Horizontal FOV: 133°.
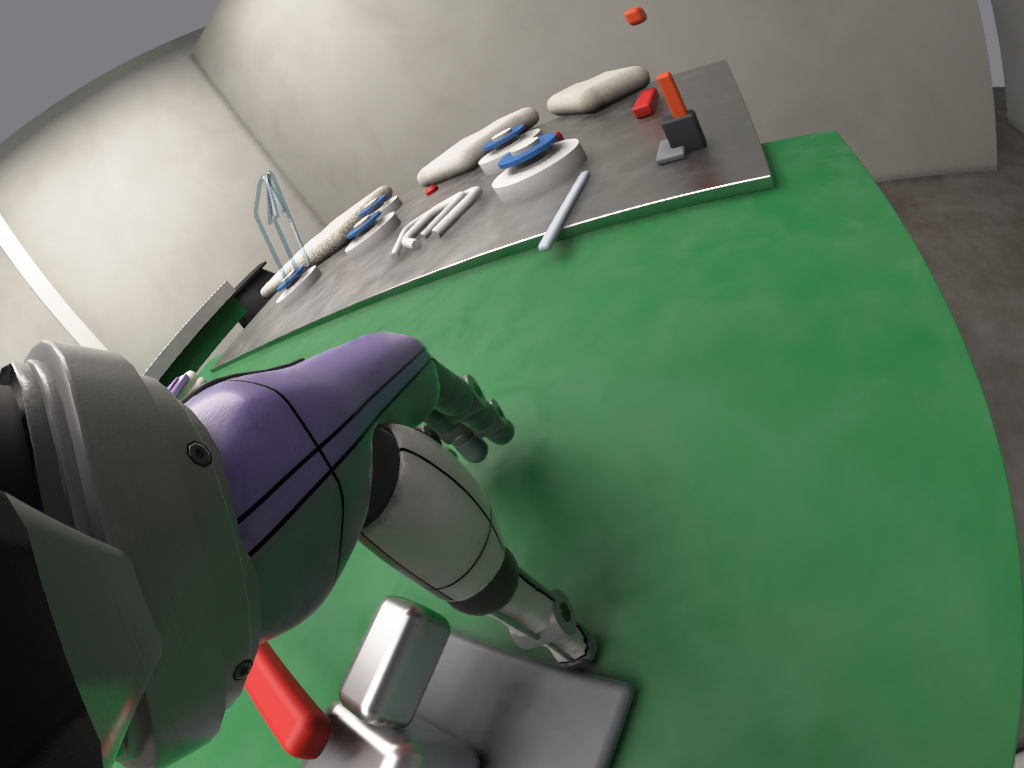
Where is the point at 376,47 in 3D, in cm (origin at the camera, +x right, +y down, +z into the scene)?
(-64.6, -160.5, 161.5)

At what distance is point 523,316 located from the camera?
32.6cm

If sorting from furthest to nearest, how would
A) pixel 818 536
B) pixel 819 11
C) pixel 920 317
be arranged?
pixel 819 11 → pixel 920 317 → pixel 818 536

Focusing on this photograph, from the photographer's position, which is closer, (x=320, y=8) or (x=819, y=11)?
(x=819, y=11)

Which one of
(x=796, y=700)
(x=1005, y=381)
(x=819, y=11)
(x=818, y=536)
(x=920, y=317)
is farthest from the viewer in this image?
(x=819, y=11)

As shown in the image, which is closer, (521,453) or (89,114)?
(521,453)

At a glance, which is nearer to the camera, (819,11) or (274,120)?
(819,11)

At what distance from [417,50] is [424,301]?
6.101ft

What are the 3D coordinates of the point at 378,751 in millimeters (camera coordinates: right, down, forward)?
(-40, 111, 97)

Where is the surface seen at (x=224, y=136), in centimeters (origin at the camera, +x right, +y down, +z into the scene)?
(-182.2, -156.8, 208.0)

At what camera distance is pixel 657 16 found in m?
1.191

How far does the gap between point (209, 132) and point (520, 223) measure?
9.266ft

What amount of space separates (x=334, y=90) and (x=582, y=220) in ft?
7.510

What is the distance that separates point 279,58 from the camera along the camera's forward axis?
5.722 feet

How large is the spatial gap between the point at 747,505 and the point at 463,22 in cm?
206.3

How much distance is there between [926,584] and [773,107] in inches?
74.21

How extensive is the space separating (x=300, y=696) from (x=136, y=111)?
122.29 inches

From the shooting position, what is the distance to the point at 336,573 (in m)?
0.069

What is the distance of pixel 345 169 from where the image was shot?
227.3 centimetres

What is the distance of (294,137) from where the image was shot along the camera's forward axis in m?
2.172

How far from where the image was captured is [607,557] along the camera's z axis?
163 mm

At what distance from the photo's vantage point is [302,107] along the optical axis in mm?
1986

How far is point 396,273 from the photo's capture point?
1.830 ft
